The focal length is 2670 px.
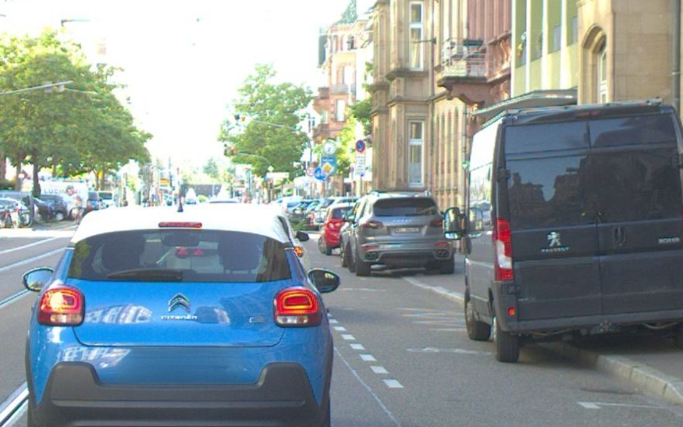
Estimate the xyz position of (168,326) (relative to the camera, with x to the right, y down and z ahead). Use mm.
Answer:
(-910, 592, 14043)

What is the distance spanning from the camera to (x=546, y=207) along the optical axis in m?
26.1

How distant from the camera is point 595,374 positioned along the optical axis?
25.1 m

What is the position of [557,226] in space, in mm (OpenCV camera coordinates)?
(2098, 127, 26082)

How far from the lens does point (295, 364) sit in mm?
14066

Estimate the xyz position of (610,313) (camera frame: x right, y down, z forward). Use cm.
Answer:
(262, 97, 2611)

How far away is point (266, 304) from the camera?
1415 centimetres

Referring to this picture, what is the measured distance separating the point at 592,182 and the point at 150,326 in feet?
41.5

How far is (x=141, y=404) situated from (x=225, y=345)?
534 mm

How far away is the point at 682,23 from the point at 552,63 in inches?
694

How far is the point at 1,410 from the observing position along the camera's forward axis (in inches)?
753

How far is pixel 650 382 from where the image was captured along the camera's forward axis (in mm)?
24267

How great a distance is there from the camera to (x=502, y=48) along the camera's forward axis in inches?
2652

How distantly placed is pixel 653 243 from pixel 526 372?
2.16m

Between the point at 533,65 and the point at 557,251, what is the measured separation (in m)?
34.2

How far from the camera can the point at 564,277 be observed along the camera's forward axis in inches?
1026

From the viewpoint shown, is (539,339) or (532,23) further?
(532,23)

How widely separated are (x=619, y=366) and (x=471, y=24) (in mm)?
52278

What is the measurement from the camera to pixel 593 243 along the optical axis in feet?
85.7
